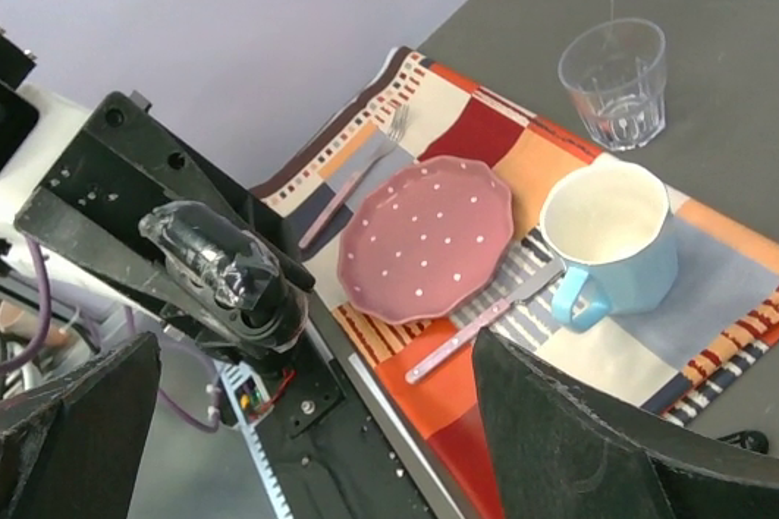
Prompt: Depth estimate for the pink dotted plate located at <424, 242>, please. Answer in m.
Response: About 0.596 m.

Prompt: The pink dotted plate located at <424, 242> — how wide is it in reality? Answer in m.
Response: About 0.195 m.

